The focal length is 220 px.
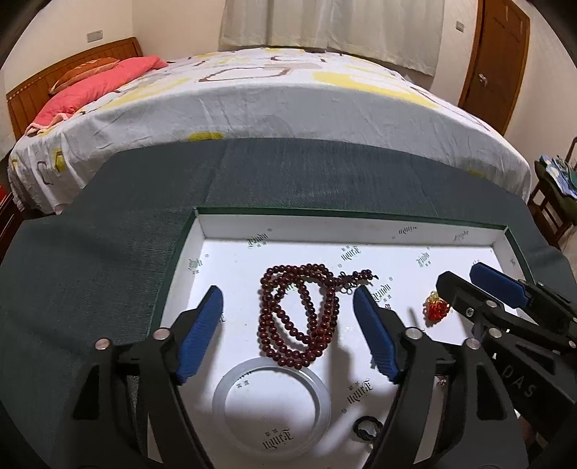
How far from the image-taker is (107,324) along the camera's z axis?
0.401ft

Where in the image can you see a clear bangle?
(271, 404)

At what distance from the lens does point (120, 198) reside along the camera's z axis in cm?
23.3

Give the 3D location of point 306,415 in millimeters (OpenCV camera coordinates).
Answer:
(11, 110, 101)

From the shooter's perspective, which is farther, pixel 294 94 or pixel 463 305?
pixel 294 94

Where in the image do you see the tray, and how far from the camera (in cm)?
[361, 220], 16.8 cm

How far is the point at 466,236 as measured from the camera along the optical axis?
0.18 m

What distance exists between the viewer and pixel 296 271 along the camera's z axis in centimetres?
16.2

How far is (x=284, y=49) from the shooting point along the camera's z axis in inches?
44.67

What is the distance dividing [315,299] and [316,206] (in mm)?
121

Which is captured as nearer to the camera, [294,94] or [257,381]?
[257,381]

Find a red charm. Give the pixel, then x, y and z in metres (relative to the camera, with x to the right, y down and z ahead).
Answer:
(437,307), at (0.114, 0.057, 0.136)

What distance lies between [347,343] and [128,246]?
204 mm

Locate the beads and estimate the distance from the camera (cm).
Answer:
[299,314], 14.5 cm

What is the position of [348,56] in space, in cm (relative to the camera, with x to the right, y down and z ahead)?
(41.5, -123.0, 114.9)

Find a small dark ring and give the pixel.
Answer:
(367, 428)

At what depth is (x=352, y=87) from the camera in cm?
31.6

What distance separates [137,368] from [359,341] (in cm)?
13.1

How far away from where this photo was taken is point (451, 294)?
0.11m

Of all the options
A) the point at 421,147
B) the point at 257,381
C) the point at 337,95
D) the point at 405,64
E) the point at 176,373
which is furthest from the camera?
the point at 405,64

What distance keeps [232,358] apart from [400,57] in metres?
1.91

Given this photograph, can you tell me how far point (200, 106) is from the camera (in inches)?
13.30
